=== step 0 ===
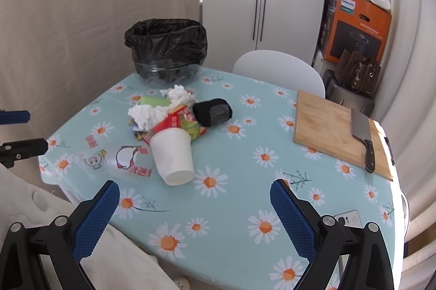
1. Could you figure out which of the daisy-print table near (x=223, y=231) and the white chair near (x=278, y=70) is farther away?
white chair
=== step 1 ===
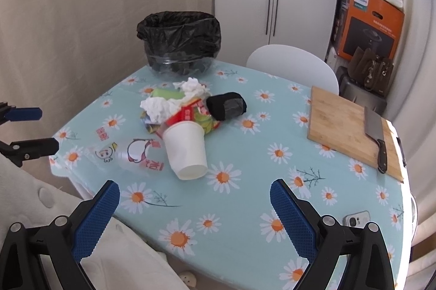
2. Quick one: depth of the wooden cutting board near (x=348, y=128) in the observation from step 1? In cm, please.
37
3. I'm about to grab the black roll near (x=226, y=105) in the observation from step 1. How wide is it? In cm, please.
6
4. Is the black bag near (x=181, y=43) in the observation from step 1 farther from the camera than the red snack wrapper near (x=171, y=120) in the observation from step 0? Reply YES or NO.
YES
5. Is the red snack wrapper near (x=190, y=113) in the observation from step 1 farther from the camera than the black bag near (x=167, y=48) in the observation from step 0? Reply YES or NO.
NO
